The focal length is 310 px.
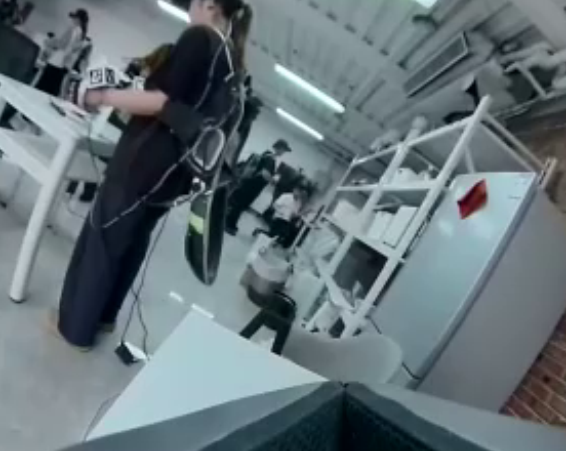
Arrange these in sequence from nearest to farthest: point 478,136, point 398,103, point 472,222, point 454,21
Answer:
point 472,222 < point 478,136 < point 454,21 < point 398,103

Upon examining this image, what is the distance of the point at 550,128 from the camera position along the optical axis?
64.72 inches

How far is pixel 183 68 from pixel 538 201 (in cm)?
132.8

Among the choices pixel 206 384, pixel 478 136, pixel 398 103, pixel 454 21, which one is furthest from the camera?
pixel 398 103

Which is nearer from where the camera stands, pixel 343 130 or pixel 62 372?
pixel 62 372

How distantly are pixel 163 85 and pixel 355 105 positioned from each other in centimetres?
380.3

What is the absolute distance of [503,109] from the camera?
205.6 cm

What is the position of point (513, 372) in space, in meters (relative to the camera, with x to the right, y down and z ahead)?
(0.918, 0.609, 0.975)

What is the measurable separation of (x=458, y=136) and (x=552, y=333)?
1.222 m

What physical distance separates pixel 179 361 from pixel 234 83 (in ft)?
3.145

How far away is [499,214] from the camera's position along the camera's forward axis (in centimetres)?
95.5

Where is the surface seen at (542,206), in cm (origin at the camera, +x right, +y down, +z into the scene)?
(93.3, -7.6, 88.9)

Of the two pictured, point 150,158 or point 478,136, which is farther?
point 478,136

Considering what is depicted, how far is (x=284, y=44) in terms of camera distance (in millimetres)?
4133

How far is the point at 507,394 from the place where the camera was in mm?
989

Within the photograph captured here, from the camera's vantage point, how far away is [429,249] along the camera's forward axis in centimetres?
127.8

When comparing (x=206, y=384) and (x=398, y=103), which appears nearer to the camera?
(x=206, y=384)

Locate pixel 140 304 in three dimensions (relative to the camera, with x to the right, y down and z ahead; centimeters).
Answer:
(-88.5, 47.8, 185.1)

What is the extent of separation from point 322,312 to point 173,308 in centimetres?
101.4

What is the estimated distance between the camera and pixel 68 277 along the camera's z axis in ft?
3.888

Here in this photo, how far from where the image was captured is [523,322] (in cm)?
94.6

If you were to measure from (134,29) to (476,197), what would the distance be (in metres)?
5.239

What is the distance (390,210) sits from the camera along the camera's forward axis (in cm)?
220.4
